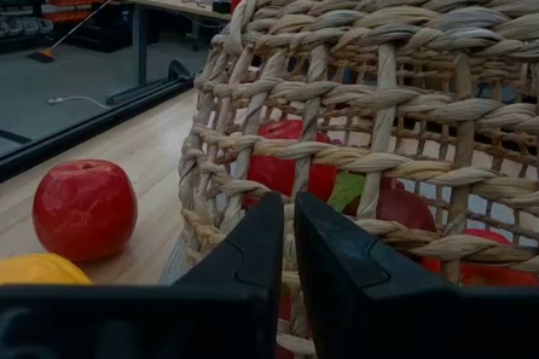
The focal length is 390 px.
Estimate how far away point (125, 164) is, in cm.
48.6
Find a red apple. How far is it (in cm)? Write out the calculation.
Pixel: (83, 208)
Edges: (33, 210), (135, 210)
Span in pixels = 135 - 33 = 102 px
Real span ≈ 7.8 cm
Distance from the camera = focal length · real span / span in pixels = 390 · 7.8 / 102 = 29.8 cm
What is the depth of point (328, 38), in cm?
14.6
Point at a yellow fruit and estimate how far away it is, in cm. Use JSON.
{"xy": [44, 267], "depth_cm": 21.0}
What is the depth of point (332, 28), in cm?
14.8
